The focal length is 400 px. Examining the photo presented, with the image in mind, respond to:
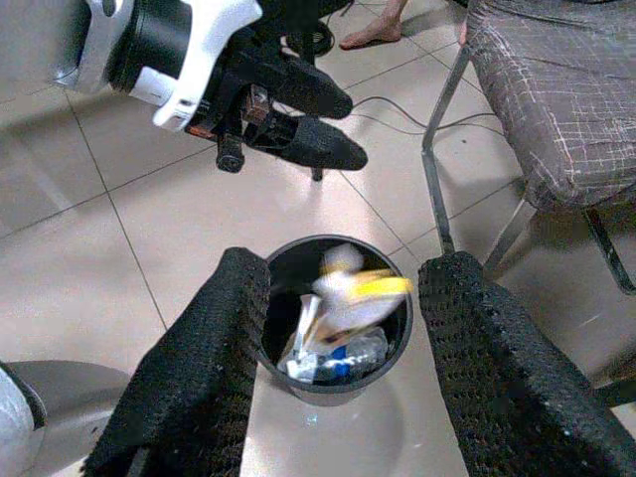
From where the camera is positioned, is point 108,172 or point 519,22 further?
point 108,172

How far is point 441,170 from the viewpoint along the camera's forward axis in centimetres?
102.9

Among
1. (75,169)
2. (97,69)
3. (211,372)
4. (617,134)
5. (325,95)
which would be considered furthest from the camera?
(75,169)

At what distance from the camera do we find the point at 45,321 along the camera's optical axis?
84.4 cm

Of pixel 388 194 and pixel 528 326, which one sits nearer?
pixel 528 326

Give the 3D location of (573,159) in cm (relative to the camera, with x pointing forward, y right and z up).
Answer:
(50.5, 32.1, 9.3)

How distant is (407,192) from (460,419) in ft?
3.10

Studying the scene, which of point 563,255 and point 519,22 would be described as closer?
point 519,22

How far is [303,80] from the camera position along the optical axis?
22.2 cm

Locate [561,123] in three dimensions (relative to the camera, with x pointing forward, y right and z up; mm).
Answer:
(532, 322, 145)

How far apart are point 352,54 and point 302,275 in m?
0.90

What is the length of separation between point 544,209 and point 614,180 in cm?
8.4

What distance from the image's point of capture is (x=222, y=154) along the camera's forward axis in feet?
0.65

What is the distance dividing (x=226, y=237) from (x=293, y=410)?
0.41m

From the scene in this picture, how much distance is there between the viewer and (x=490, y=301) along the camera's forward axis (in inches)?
2.91

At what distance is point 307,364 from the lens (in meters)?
0.62

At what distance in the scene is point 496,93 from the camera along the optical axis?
0.62 m

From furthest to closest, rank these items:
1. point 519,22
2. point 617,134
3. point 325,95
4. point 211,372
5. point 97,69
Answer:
point 519,22 > point 617,134 > point 325,95 > point 97,69 > point 211,372

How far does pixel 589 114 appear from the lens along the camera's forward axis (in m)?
0.54

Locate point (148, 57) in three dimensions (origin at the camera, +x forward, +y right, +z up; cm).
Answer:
(16.2, -6.8, 7.1)

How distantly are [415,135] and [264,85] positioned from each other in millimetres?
976

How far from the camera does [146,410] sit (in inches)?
2.25

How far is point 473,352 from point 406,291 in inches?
17.42
